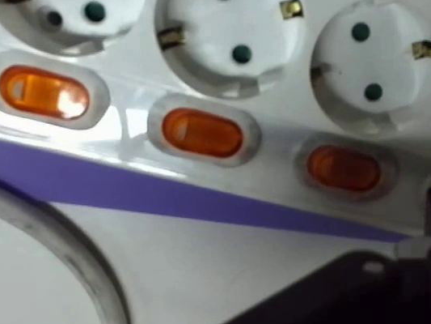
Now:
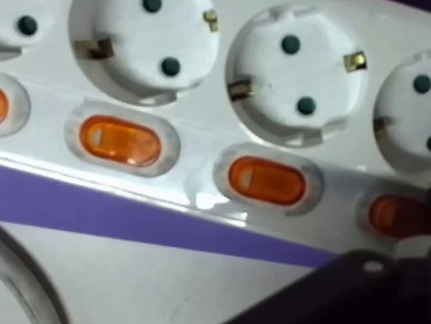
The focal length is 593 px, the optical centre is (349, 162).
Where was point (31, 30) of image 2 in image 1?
[99, 16]
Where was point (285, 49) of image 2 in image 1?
[355, 37]
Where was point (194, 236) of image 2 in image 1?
[250, 213]
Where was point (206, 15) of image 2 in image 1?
[289, 8]
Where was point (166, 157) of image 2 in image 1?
[248, 148]
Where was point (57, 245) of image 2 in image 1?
[114, 224]
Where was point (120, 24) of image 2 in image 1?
[190, 10]
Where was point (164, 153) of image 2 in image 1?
[246, 144]
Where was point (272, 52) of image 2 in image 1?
[343, 40]
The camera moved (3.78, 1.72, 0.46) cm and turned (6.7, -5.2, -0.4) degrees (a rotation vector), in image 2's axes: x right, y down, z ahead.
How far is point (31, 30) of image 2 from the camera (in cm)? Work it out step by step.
Same point in image 1: (99, 16)
Lens distortion: small
Corrected for the turn = (99, 16) rotated by (-6.7, 5.2, 0.4) degrees = (165, 90)
Parallax in x = 165 − 31 = 134 px
Pixels from centre = 165 − 349 = -184 px
Depth = (focal length × move right − pixels from centre × move ahead) / parallax = (593 × 3.78 − (-184) × 0.46) / 134 = (2241.54 − (-84.64)) / 134 = 2326.18 / 134 = 17.4 cm
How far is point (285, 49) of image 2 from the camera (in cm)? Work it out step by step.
Same point in image 1: (355, 37)
Lens distortion: small
Corrected for the turn = (355, 37) rotated by (-6.7, 5.2, 0.4) degrees = (409, 108)
Parallax in x = 409 − 285 = 124 px
Pixels from centre = 409 − 349 = 60 px
Depth = (focal length × move right − pixels from centre × move ahead) / parallax = (593 × 3.78 − 60 × 0.46) / 124 = (2241.54 − 27.6) / 124 = 2213.94 / 124 = 17.9 cm
